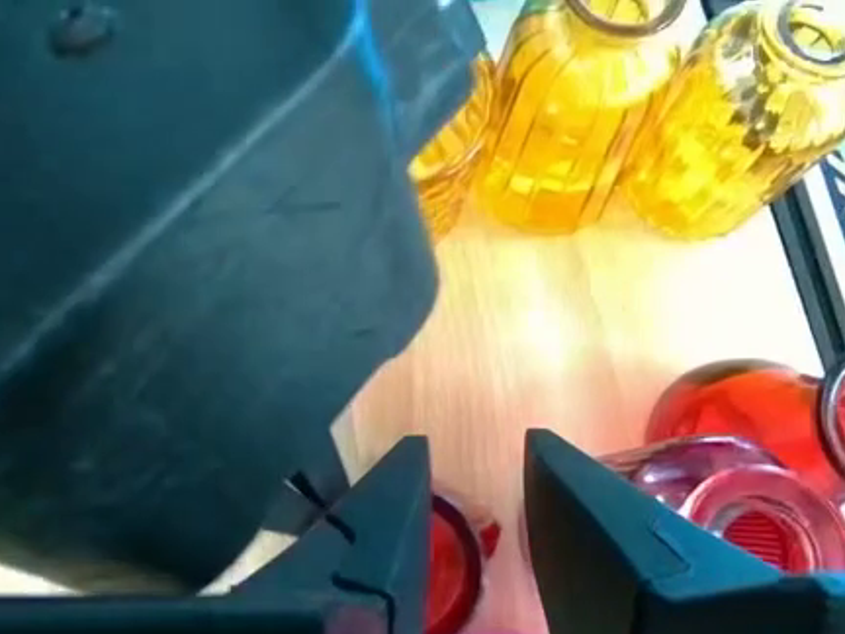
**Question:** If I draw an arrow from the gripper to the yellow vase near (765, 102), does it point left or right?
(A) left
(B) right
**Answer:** (B)

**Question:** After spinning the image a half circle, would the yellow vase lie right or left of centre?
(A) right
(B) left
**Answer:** (B)

